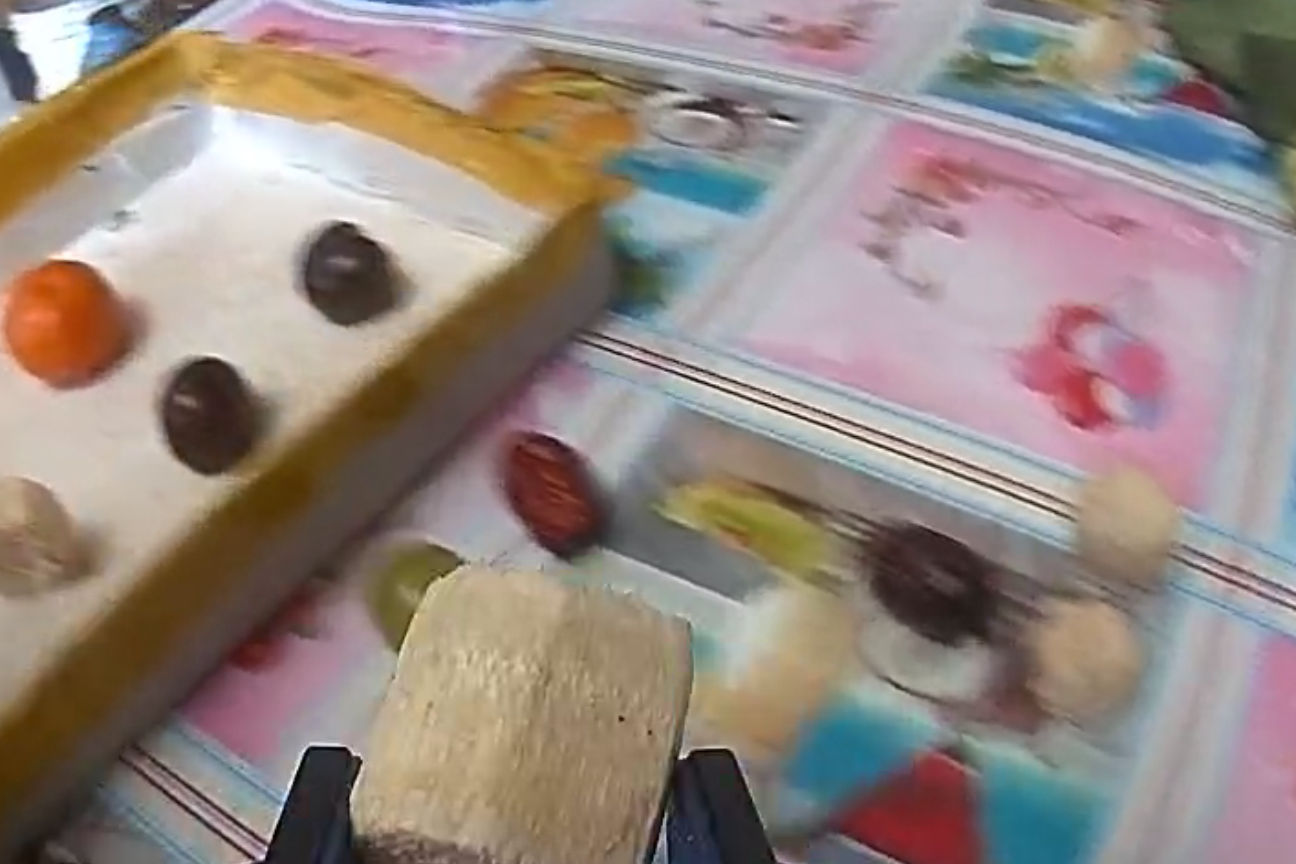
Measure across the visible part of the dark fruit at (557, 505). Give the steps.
True span ≈ 2.8 cm
Edges: (522, 434), (581, 552)
Apparent span = √((581 - 522)² + (552 - 434)²) = 132 px
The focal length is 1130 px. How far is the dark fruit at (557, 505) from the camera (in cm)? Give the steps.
Distance from the camera = focal length × true span / apparent span = 1130 × 2.8 / 132 = 24.0 cm
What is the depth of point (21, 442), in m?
0.293
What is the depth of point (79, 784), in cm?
21.0
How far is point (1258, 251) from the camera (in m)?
0.270
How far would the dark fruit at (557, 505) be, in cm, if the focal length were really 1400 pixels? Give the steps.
Distance from the camera = focal length × true span / apparent span = 1400 × 2.8 / 132 = 29.7 cm
